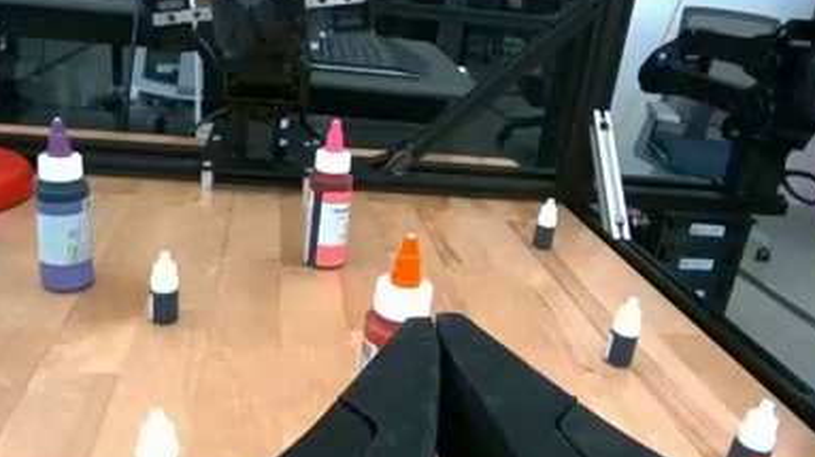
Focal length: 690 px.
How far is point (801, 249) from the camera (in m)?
2.942
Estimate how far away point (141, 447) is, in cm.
30.0
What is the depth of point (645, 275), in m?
0.650
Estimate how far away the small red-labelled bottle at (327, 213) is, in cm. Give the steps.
Physical size ≈ 11.9 cm
Opposite edges: (326, 268), (331, 124)
Size in the image = √((331 − 326)² + (268 − 124)²) = 144 px
Depth = focal length × physical size ÷ size in the image = 690 × 11.9 ÷ 144 = 57.0 cm
